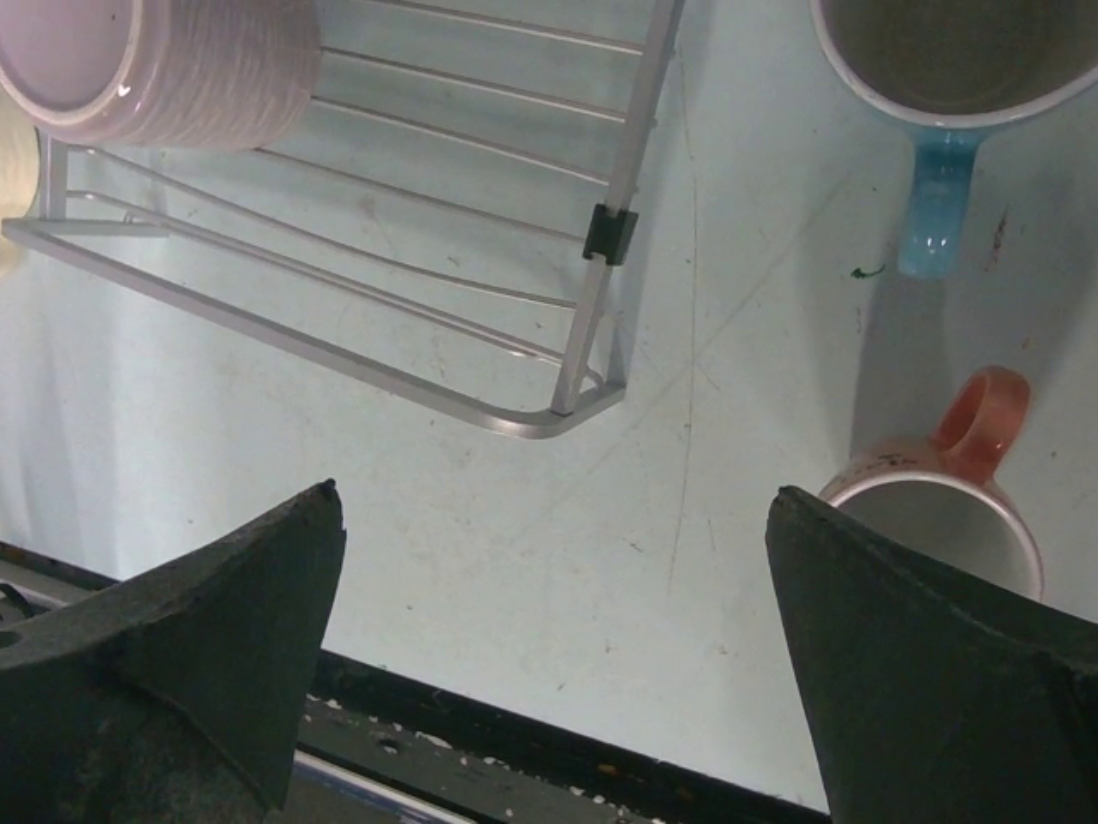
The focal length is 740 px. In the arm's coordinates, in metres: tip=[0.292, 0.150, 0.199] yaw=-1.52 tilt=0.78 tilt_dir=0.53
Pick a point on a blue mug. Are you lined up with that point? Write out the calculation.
Blue mug: pixel (963, 64)
Going straight down, the gripper lands at: (741, 365)
Error right in the image ≈ 0.075 m
Error up in the image ≈ 0.112 m
Image right, in the arm's axes = (cos(yaw), sin(yaw)) = (cos(-1.52), sin(-1.52)) = (0.051, -0.999)
Image up, in the arm's axes = (-sin(yaw), cos(yaw)) = (0.999, 0.051)
Move = error right × image right + error up × image up = 0.075 × (0.051, -0.999) + 0.112 × (0.999, 0.051) = (0.116, -0.069) m
Goal = tip + move = (0.292, 0.150) + (0.116, -0.069) = (0.408, 0.081) m
Distance to move = √(0.116² + (-0.069)²) = 0.135 m
Lined up (within 0.02 m)? 0.135 ≥ 0.02, so no
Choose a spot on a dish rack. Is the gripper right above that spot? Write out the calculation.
Dish rack: pixel (366, 284)
Going straight down, the gripper lands at: (741, 365)
Error right in the image ≈ -0.194 m
Error up in the image ≈ 0.031 m
Image right, in the arm's axes = (cos(yaw), sin(yaw)) = (cos(-1.52), sin(-1.52)) = (0.051, -0.999)
Image up, in the arm's axes = (-sin(yaw), cos(yaw)) = (0.999, 0.051)
Move = error right × image right + error up × image up = -0.194 × (0.051, -0.999) + 0.031 × (0.999, 0.051) = (0.021, 0.195) m
Goal = tip + move = (0.292, 0.150) + (0.021, 0.195) = (0.313, 0.345) m
Distance to move = √(0.021² + 0.195²) = 0.196 m
Lined up (within 0.02 m)? 0.196 ≥ 0.02, so no
